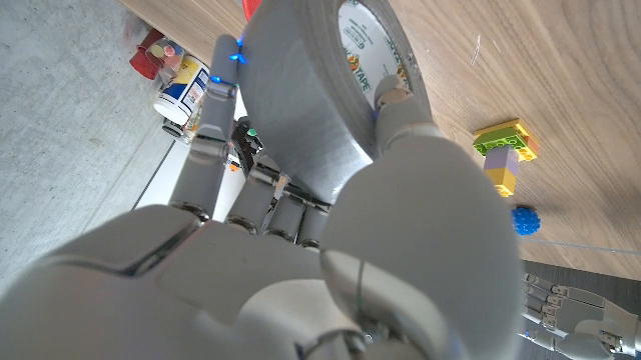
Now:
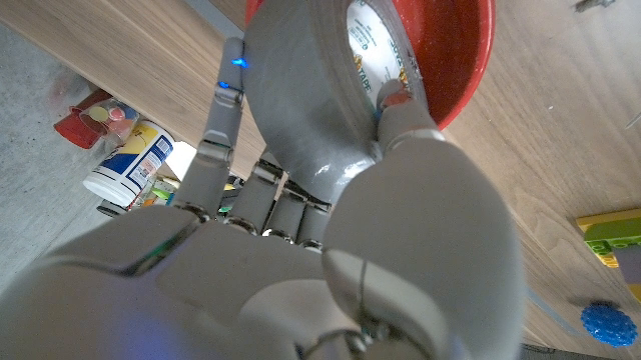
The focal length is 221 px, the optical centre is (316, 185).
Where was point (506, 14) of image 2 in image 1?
out of view
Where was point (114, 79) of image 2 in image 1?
[171, 27]
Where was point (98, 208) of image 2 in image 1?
[163, 128]
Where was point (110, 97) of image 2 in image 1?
[163, 36]
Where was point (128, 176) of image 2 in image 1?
[182, 101]
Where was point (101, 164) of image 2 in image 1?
[163, 91]
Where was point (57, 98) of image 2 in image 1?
[128, 38]
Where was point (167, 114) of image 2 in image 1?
[205, 52]
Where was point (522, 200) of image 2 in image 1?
[438, 117]
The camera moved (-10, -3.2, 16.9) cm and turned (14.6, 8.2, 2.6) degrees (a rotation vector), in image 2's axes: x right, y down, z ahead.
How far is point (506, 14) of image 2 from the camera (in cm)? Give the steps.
Same point in image 1: out of view, so can't triangulate
Depth ≈ 15.3 cm
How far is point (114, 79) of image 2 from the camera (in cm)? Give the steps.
Same point in image 1: (171, 27)
Lens distortion: small, but non-square pixels can throw off triangulation
Depth ≈ 32.7 cm
